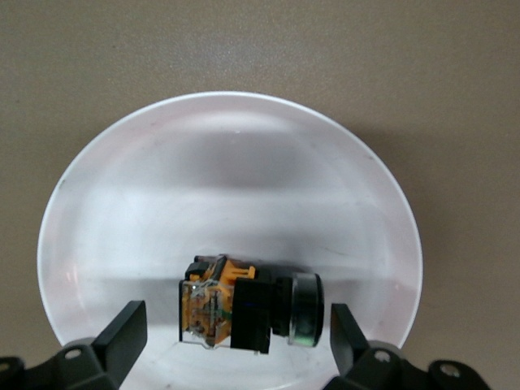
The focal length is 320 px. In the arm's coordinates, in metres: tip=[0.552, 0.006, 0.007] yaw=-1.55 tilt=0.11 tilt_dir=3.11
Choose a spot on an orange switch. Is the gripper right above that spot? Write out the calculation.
Orange switch: pixel (240, 307)
Where the gripper would land: (241, 310)
Error right in the image ≈ 0.001 m
Error up in the image ≈ 0.013 m
Image right, in the arm's axes = (cos(yaw), sin(yaw)) = (cos(-1.55), sin(-1.55)) = (0.021, -1.000)
Image up, in the arm's axes = (-sin(yaw), cos(yaw)) = (1.000, 0.021)
Move = error right × image right + error up × image up = 0.001 × (0.021, -1.000) + 0.013 × (1.000, 0.021) = (0.013, -0.001) m
New position = tip + move = (0.552, 0.006) + (0.013, -0.001) = (0.565, 0.005) m
Length of the move = √(0.013² + (-0.001)²) = 0.013 m
Lined up (within 0.02 m)? 0.013 < 0.02, so yes
